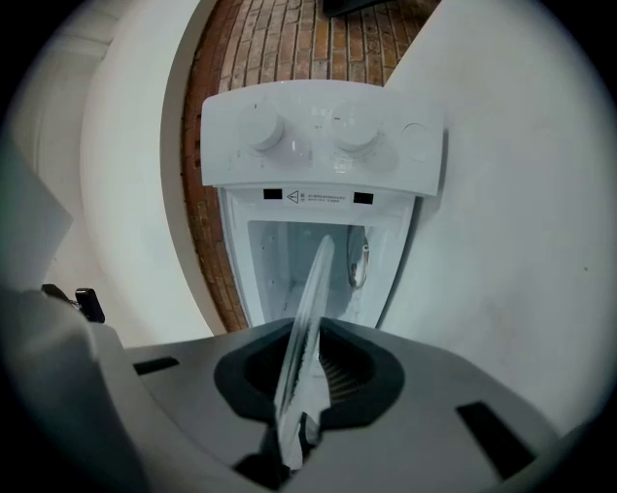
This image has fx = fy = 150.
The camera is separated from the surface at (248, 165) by 12 cm.
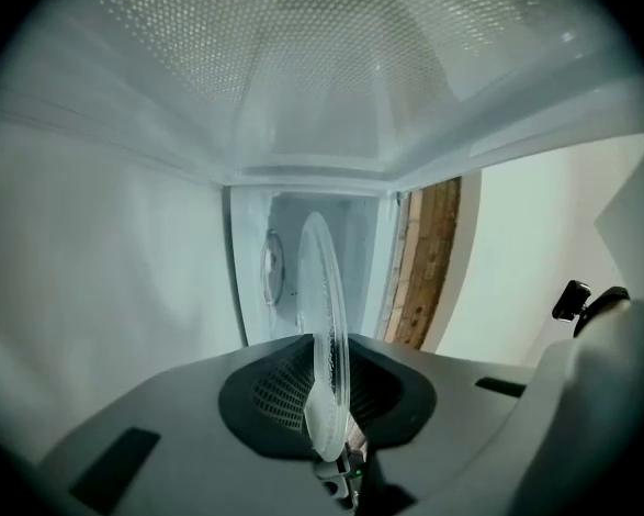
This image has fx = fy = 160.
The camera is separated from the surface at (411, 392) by 5 cm.
